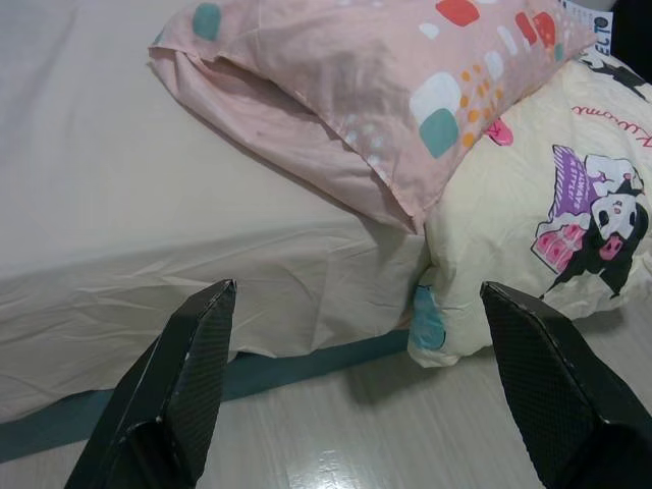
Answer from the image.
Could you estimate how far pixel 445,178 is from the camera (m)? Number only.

0.427

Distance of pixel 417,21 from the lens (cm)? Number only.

44.7

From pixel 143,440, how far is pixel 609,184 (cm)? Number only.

67.0

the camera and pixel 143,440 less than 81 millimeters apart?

Yes

